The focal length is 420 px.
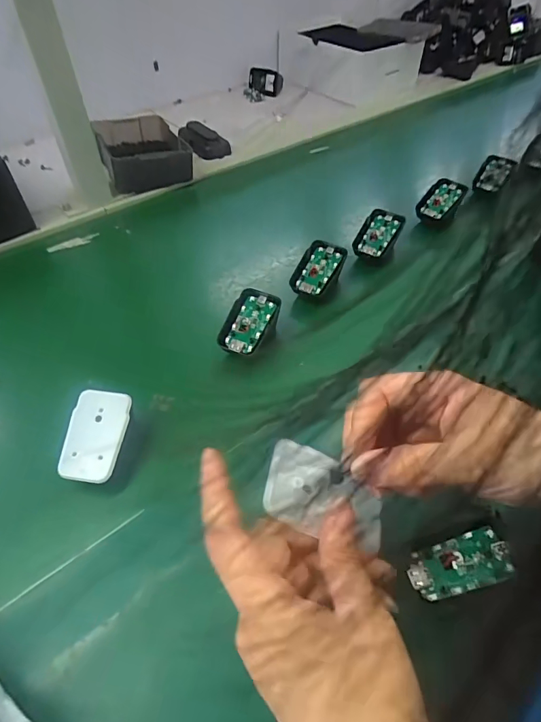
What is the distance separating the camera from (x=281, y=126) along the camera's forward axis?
0.787 meters

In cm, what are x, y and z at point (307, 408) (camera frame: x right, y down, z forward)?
(3.4, 4.3, 38.6)

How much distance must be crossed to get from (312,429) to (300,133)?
2.149 feet

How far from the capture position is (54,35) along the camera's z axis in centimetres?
42.3

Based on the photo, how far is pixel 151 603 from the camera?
0.946ft

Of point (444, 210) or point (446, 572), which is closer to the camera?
point (446, 572)

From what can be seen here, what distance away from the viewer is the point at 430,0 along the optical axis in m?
1.065

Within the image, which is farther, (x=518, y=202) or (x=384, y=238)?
(x=518, y=202)

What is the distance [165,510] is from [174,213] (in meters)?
0.443

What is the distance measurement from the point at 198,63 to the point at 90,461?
1.236m

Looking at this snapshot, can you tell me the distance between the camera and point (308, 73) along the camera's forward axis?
85.7 centimetres

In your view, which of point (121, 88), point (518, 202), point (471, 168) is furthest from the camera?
point (121, 88)

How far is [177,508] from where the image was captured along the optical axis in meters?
0.326

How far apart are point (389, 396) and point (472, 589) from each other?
150 millimetres

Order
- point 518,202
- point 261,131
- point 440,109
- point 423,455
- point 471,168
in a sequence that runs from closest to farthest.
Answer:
1. point 423,455
2. point 518,202
3. point 261,131
4. point 440,109
5. point 471,168

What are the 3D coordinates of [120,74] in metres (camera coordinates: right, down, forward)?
(-0.476, -0.909, 1.337)

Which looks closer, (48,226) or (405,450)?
(405,450)

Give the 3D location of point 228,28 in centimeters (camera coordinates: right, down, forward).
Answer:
(-10.0, -77.8, 98.7)

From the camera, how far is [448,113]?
36.01 inches

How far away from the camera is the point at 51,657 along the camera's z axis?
10.20 inches

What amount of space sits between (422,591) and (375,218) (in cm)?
41.3

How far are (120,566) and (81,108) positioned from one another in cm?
49.1

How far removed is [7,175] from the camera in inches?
18.81
